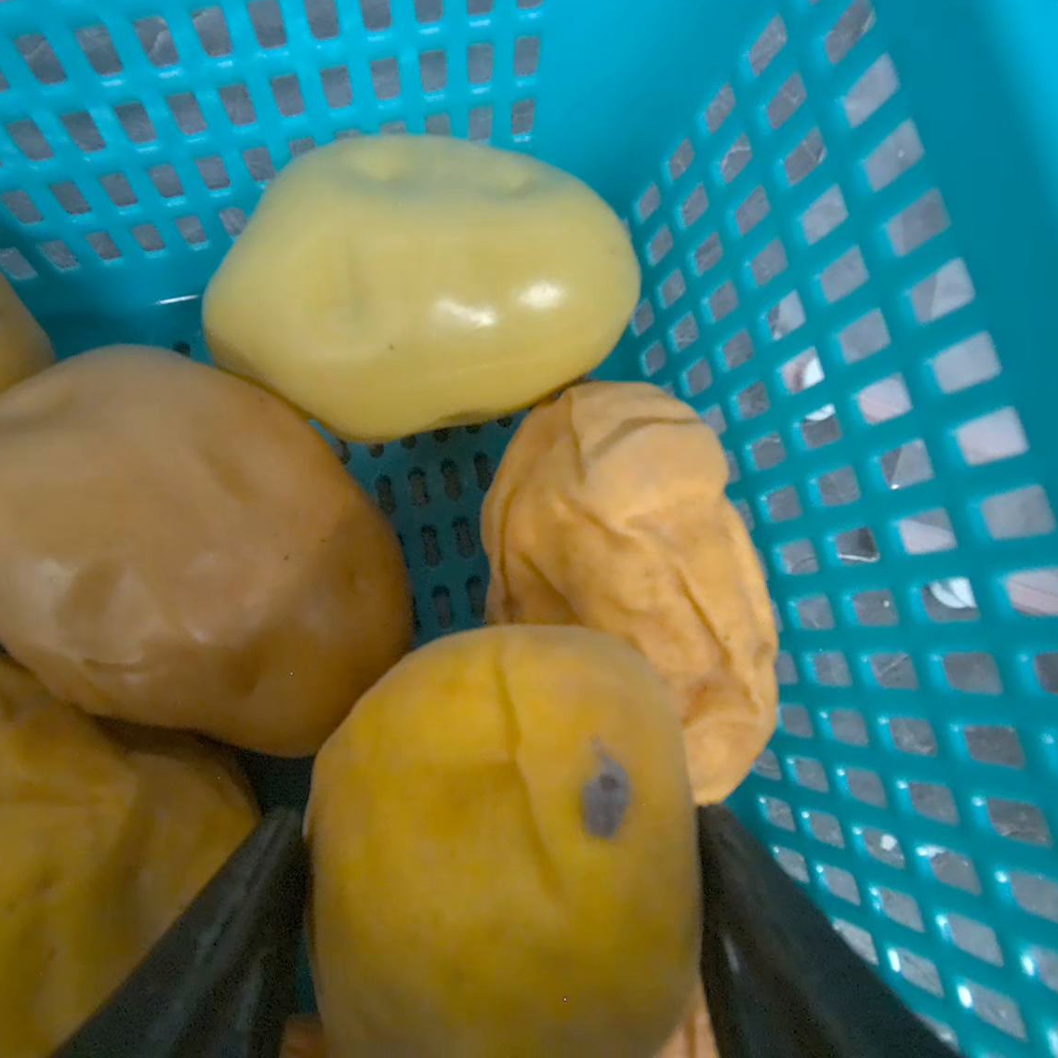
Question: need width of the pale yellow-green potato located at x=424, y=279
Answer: 7.0cm

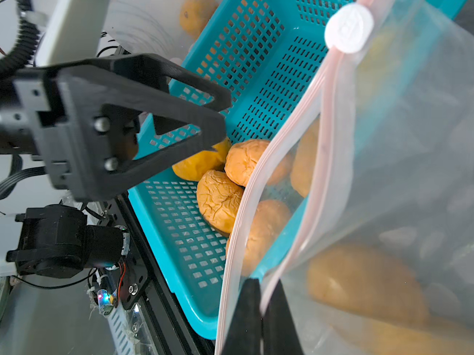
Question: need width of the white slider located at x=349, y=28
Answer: 1.5cm

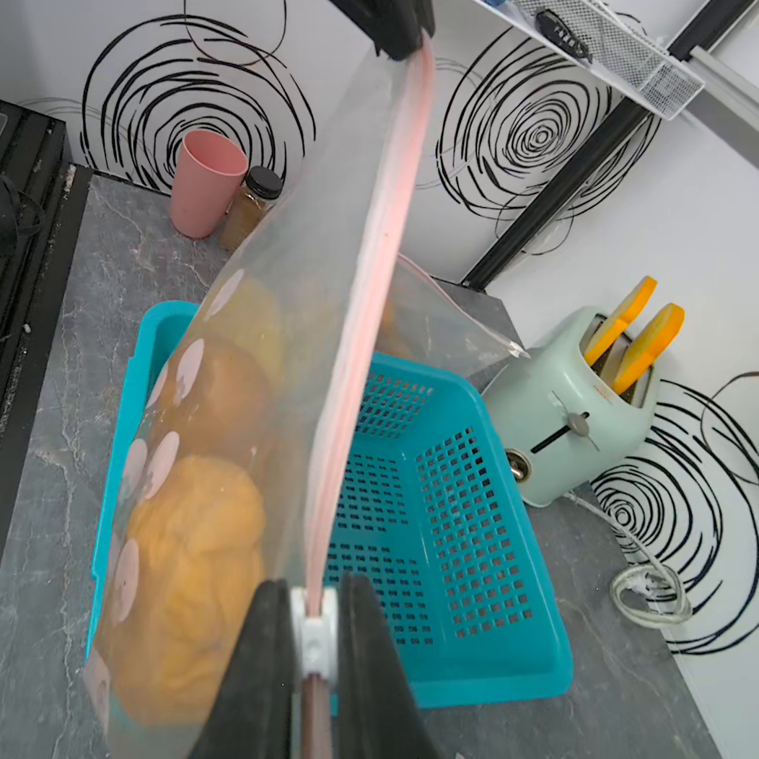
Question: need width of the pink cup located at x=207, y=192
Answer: 7.2cm

